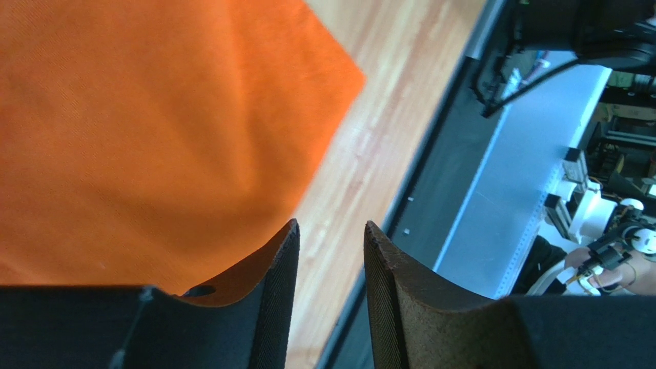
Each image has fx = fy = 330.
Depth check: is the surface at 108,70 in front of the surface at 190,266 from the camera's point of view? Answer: Yes
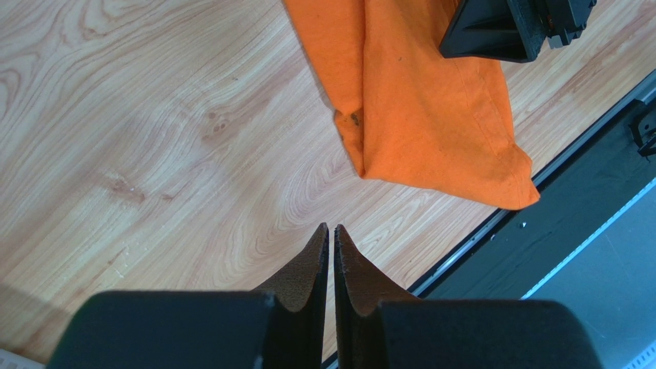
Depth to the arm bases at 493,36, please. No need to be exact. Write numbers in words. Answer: Twenty-three centimetres
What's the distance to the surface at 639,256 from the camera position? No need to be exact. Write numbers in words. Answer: Forty-eight centimetres
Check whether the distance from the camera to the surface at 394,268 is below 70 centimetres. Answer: Yes
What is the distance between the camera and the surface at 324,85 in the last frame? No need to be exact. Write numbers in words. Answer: Twenty-seven centimetres
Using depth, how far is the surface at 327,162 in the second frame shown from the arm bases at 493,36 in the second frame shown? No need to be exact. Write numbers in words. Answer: Sixteen centimetres
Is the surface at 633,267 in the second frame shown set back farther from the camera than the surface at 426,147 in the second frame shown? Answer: Yes
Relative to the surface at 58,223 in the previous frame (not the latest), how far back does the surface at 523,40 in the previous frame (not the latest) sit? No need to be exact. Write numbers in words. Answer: Twenty-one centimetres
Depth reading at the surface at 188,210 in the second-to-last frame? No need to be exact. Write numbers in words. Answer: Nineteen centimetres
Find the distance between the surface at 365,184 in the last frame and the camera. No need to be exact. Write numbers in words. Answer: Thirty-two centimetres
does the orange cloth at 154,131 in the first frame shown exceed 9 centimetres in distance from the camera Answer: Yes
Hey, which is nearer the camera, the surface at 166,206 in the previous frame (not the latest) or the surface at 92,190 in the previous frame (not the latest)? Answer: The surface at 92,190 in the previous frame (not the latest)
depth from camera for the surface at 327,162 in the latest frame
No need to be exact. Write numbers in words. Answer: Thirty centimetres
